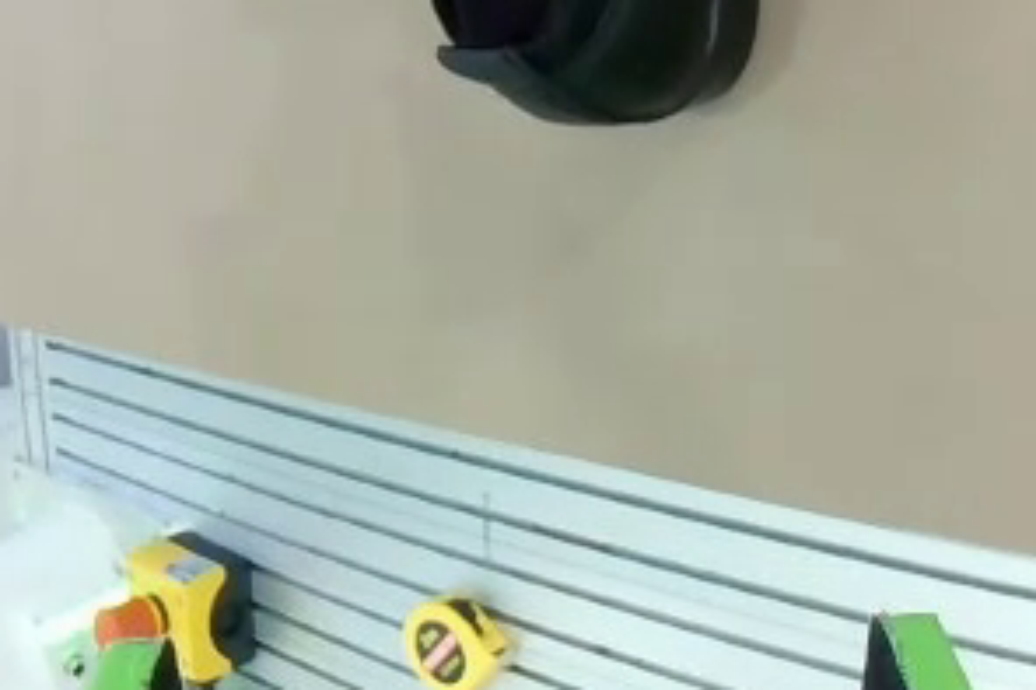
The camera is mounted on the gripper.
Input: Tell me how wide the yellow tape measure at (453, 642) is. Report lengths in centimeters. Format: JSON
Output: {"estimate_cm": 6.1}
